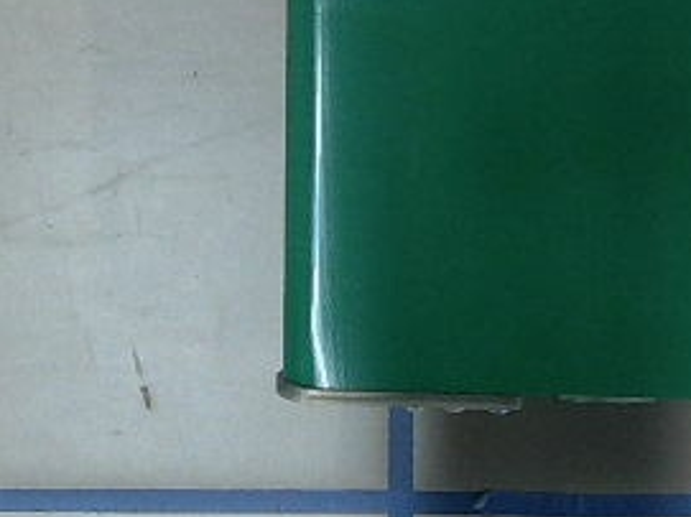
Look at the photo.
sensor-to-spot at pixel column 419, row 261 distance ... 39 cm
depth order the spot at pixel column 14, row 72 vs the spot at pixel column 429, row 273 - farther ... the spot at pixel column 14, row 72
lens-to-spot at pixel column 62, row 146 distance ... 45 cm
